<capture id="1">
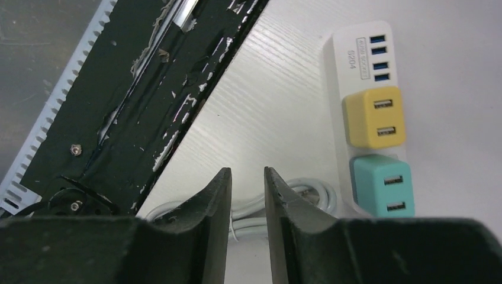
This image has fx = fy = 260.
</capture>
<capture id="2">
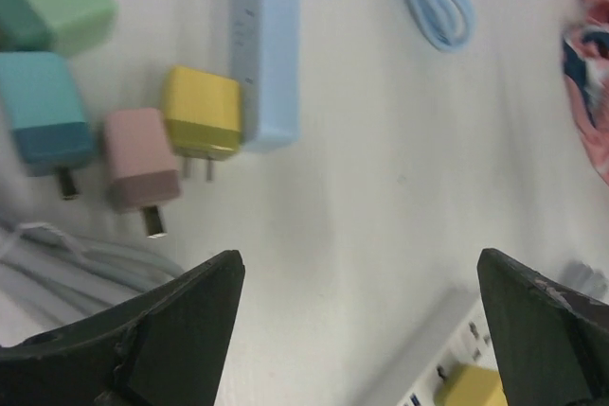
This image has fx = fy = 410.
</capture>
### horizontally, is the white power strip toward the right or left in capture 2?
right

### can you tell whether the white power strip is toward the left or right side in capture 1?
right

